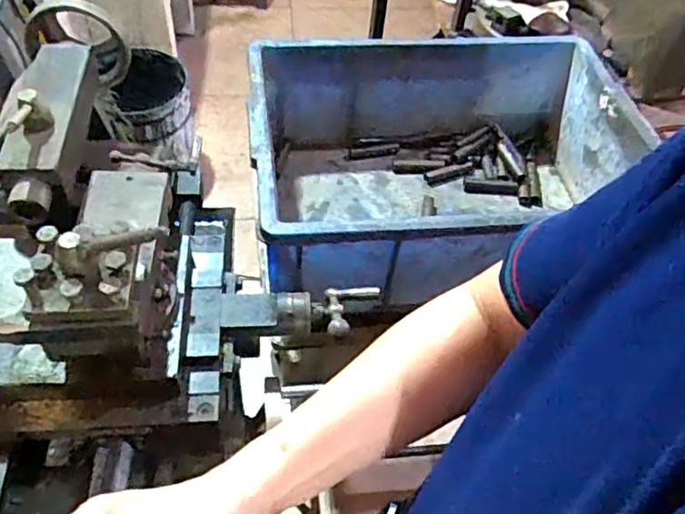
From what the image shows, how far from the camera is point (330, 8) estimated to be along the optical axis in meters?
2.694

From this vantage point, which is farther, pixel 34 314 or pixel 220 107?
pixel 220 107

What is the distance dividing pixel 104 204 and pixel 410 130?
20.92 inches

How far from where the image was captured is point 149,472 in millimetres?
539

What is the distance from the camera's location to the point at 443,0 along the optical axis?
4.372 ft

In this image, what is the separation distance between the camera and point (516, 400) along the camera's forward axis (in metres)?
0.301

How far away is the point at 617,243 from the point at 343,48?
639 millimetres

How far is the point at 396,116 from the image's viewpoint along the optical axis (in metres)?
0.923

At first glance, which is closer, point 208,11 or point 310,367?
point 310,367

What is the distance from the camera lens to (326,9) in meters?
2.686

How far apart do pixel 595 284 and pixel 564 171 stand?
71.4 cm

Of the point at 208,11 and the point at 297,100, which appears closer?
the point at 297,100

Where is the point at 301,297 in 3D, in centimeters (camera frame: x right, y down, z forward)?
(-3.8, 3.7, 55.9)

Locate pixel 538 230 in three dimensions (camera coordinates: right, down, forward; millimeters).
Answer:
(118, -16, 369)

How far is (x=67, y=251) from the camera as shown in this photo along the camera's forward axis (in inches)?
15.75

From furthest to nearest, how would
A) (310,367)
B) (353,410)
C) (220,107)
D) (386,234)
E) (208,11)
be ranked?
(208,11)
(220,107)
(310,367)
(386,234)
(353,410)

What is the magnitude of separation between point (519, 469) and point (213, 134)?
1.905m

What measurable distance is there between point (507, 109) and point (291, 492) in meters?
0.743

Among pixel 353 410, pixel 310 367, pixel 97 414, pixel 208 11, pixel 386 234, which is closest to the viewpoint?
pixel 353 410

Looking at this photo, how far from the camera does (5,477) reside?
0.481 metres

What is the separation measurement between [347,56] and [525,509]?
0.694m

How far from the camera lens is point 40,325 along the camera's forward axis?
1.360 ft

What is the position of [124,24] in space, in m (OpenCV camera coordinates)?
(-0.657, -0.698, 1.846)
